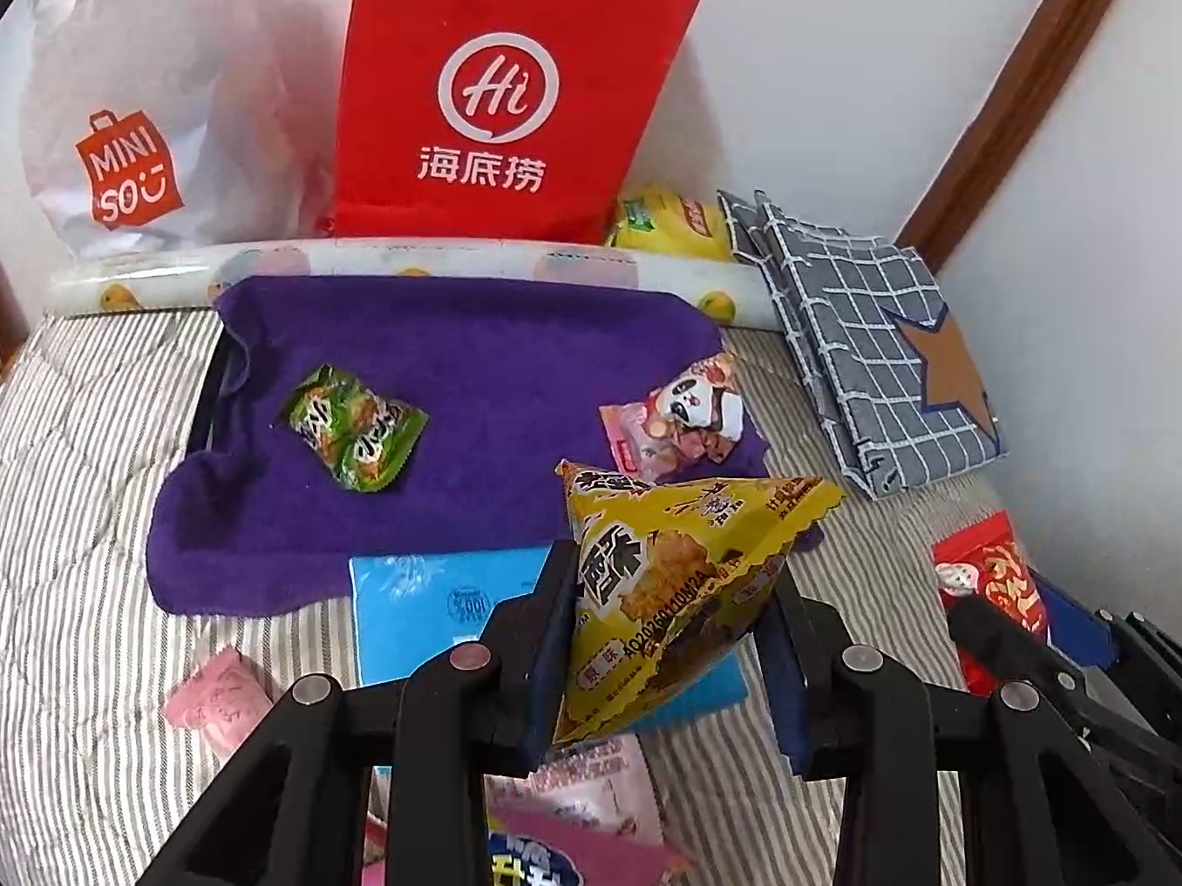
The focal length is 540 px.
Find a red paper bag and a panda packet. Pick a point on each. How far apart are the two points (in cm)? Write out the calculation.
Red paper bag: pixel (507, 60), depth ~ 28.8 cm
Panda packet: pixel (691, 418), depth ~ 29.7 cm
Gap across the image ~ 26.6 cm
Depth gap = 29.7 - 28.8 = 0.9 cm
Distance = sqrt(gap across the image**2 + depth gap**2) = sqrt(26.6**2 + 0.9**2) = 26.6 cm
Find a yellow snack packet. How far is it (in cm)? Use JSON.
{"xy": [677, 564], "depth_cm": 8.5}
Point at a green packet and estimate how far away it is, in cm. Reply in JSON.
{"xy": [362, 434], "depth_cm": 24.6}
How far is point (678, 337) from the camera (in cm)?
40.4
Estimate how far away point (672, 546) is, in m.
0.09
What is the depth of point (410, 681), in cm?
6.5
